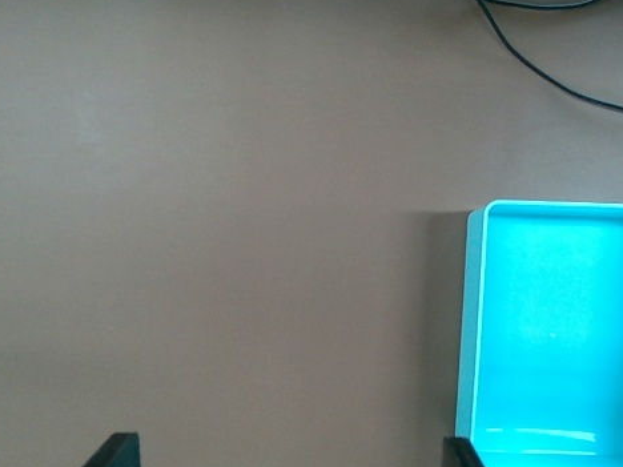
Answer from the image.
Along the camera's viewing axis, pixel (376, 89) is 0.605 metres out.
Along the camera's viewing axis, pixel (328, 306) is 0.616 metres out.
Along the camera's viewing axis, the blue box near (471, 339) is 0.553 metres out.
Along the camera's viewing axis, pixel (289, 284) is 0.617 metres out.
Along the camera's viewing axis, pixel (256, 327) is 0.621 metres out.
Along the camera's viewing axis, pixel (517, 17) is 0.594 metres out.
